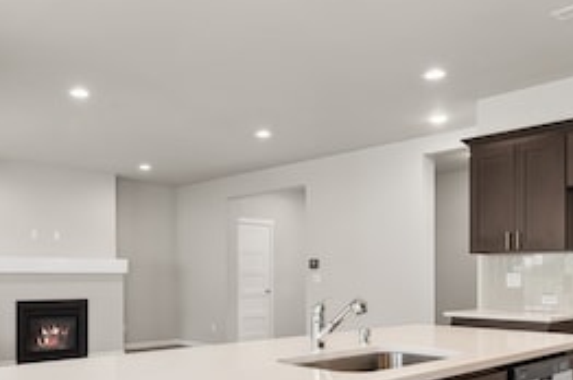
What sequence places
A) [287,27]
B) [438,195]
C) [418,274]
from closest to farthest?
[287,27] → [418,274] → [438,195]

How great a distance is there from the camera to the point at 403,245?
6.46 meters

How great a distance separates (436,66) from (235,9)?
5.53 ft

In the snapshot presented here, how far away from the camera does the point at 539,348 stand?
2450 mm

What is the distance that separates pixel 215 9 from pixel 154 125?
265 cm

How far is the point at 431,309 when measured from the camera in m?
6.12

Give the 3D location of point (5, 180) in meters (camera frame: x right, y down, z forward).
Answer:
(-3.64, -0.11, 7.33)

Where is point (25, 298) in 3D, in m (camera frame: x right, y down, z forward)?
(-3.33, 1.38, 7.04)

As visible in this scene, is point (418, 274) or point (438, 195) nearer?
point (418, 274)

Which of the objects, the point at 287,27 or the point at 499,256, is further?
the point at 499,256

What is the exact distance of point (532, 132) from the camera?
194 inches

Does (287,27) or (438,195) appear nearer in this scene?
(287,27)

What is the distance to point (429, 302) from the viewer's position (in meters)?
6.14

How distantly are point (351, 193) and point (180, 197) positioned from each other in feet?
11.8

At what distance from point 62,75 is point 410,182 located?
3768mm

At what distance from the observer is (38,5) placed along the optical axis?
128 inches

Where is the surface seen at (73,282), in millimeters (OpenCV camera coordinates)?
(-2879, 1262, 7533)

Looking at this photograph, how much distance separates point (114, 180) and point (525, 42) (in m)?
6.01

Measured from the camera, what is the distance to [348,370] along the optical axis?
2358 millimetres

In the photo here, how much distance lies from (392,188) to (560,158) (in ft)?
7.16

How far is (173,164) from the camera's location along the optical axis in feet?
25.8

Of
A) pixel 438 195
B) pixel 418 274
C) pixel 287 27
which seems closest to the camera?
pixel 287 27

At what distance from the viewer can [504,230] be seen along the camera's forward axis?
4.96 m
